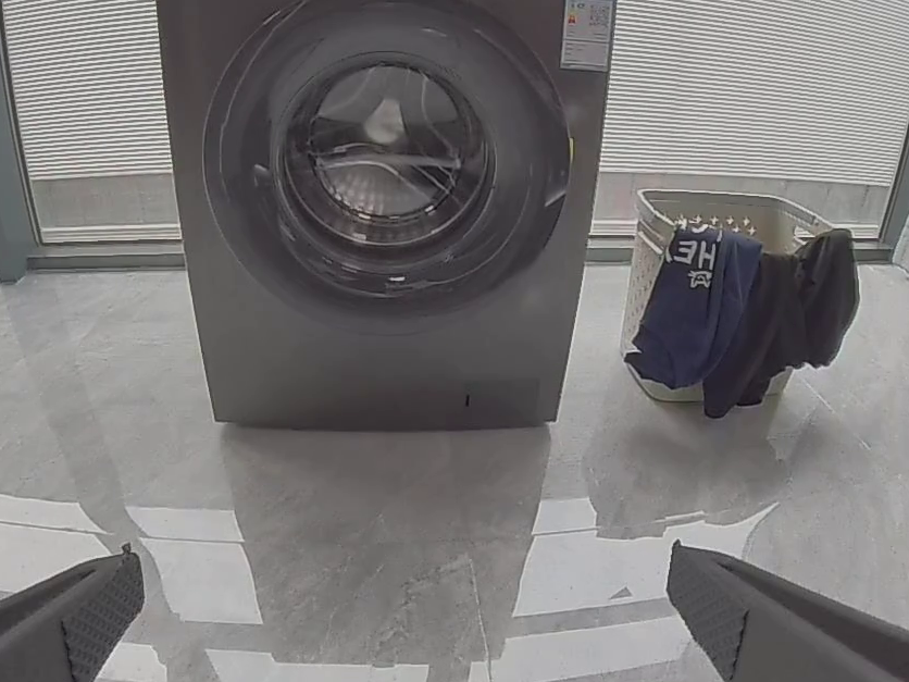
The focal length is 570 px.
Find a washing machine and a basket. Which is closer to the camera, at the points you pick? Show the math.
Washing machine: at (383, 52), depth ≈ 68.8 cm
Basket: at (774, 221), depth ≈ 108.8 cm
Comparison: 68.8 < 108.8
Closer to the camera: washing machine
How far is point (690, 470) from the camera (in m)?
0.862
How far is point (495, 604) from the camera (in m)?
0.662
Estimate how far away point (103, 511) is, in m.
0.768
